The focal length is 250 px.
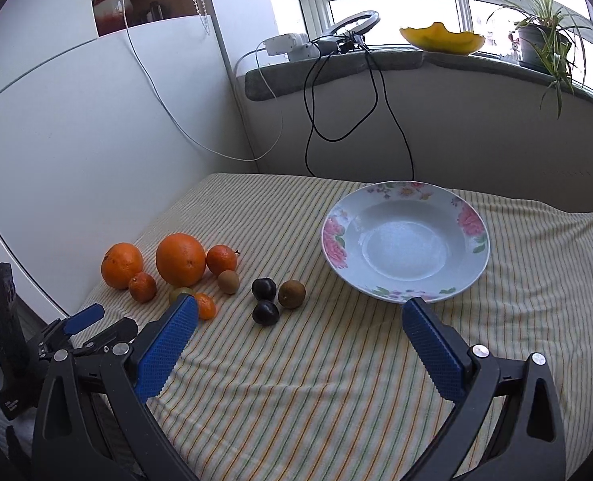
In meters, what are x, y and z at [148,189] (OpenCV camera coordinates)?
(-0.291, -0.097, 0.413)

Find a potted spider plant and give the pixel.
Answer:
[545,35]

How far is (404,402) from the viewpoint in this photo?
0.459ft

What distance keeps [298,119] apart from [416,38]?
1.077 feet

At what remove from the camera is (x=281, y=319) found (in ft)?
0.735

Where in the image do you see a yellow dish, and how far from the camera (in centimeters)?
[441,39], 27.1 centimeters

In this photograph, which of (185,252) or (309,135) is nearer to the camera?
(185,252)

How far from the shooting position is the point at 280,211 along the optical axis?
350 mm

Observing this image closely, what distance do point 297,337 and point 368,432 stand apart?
0.342 feet

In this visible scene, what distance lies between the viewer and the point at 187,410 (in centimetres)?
16.1

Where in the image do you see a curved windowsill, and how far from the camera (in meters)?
(477, 61), 0.264 meters

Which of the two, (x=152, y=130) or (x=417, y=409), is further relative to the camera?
(x=152, y=130)

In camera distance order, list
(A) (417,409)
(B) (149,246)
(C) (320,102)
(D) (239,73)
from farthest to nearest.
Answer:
(D) (239,73) → (C) (320,102) → (B) (149,246) → (A) (417,409)

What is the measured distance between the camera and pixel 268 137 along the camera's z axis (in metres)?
0.594

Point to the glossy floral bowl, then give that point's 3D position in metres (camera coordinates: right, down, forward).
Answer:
(405, 241), at (0.119, 0.002, 0.251)

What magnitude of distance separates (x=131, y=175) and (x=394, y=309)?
1.534 ft

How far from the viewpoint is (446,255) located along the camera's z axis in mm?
220

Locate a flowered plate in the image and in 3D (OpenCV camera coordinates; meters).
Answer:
(469, 223), at (0.187, -0.016, 0.218)

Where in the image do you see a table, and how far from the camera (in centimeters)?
[337, 395], 15.8 centimeters

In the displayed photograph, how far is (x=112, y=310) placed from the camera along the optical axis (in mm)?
267

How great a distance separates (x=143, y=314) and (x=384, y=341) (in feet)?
0.898

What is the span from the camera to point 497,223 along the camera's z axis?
236 millimetres

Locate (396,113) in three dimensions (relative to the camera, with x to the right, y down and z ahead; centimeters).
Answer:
(20.3, -25.5, 42.1)
